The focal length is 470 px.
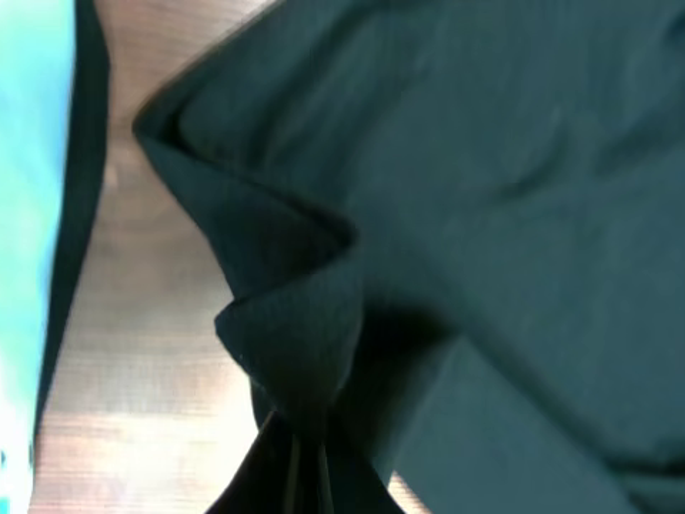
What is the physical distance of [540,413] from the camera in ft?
0.880

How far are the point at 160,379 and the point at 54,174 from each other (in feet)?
0.342

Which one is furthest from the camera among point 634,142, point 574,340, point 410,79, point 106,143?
point 574,340

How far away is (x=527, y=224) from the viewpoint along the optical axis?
0.231m

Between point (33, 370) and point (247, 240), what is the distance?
0.358 ft

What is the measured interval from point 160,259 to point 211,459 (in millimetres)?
113

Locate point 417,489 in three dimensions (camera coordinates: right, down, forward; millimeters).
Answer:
(41, 127, 256)

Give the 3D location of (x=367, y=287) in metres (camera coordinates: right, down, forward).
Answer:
(0.011, 0.015, 0.222)

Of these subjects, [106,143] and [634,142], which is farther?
[634,142]

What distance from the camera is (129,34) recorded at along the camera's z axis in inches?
6.59

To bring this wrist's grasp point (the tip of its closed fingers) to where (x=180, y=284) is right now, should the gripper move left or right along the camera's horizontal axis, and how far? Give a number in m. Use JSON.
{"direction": "left", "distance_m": 0.065}

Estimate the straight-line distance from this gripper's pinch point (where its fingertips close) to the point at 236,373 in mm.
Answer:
139

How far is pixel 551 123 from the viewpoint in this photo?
21.7cm

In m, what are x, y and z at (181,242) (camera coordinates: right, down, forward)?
(-0.070, -0.007, 0.197)

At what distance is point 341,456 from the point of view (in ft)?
0.226

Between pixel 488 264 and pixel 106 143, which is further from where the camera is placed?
pixel 488 264

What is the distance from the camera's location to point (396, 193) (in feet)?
0.694

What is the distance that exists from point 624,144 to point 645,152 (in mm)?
13

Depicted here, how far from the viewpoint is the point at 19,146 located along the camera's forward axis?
0.159 metres

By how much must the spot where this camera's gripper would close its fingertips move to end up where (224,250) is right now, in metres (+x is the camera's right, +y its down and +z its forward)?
(-0.043, -0.037, 0.102)

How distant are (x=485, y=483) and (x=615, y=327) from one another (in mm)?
113

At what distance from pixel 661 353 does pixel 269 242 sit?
0.773ft

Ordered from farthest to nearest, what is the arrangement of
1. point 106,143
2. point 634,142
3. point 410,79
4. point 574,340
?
point 574,340
point 634,142
point 410,79
point 106,143

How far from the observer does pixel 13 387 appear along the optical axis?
0.189m

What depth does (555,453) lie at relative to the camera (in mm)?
277

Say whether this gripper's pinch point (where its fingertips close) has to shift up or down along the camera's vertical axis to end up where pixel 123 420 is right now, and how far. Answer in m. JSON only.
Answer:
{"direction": "down", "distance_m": 0.046}

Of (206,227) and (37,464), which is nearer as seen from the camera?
(206,227)
